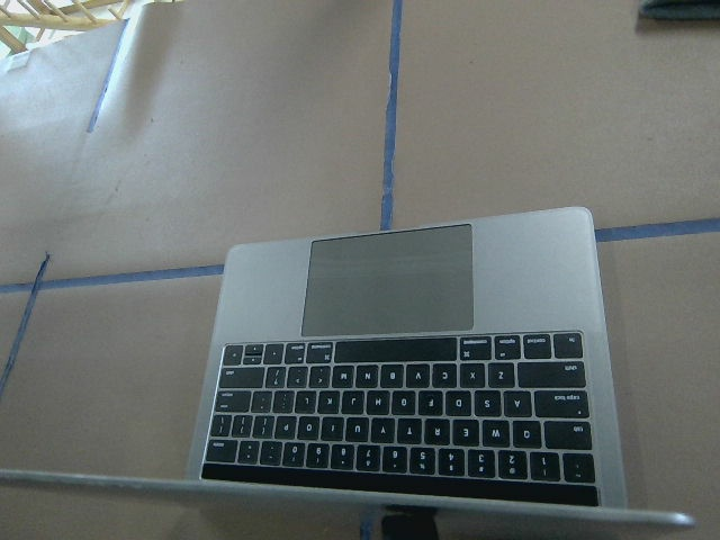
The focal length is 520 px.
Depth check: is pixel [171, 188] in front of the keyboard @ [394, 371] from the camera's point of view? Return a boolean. False
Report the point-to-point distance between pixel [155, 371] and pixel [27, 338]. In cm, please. They're about 18.2 centimeters apart.
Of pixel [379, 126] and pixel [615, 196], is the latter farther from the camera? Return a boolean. False
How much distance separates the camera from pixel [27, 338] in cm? That's 53.7 centimeters.
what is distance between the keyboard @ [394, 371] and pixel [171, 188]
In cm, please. Straight line: 32.8 centimeters.
